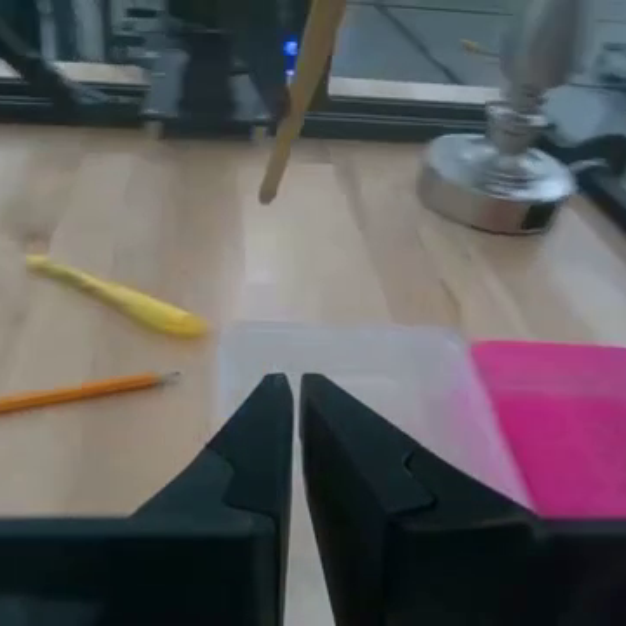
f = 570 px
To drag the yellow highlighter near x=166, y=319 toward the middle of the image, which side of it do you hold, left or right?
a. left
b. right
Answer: b. right
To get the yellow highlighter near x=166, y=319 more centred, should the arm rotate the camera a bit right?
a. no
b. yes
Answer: a. no
